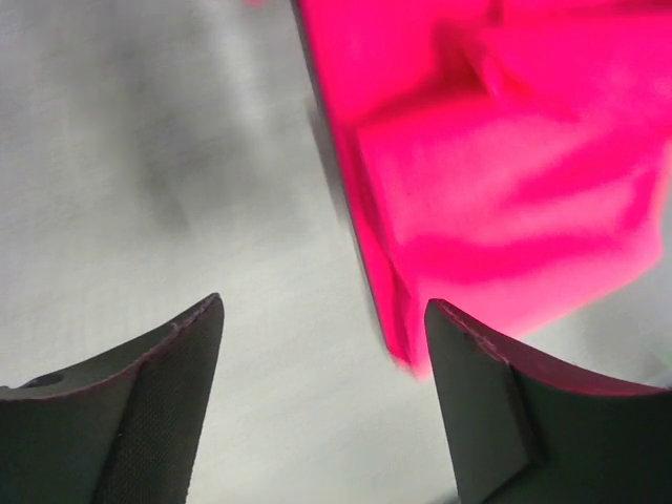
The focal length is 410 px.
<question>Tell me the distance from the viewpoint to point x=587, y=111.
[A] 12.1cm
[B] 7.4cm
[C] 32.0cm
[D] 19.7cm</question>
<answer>D</answer>
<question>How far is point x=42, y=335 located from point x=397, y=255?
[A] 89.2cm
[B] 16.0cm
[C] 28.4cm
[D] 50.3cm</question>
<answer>B</answer>
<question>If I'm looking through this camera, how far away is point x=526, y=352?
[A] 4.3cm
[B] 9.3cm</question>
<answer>B</answer>
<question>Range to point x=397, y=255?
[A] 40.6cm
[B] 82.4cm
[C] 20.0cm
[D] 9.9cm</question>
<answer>C</answer>
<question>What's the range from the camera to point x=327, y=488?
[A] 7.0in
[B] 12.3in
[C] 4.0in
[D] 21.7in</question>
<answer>B</answer>
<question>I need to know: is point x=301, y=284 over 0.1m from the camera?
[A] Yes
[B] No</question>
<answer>A</answer>
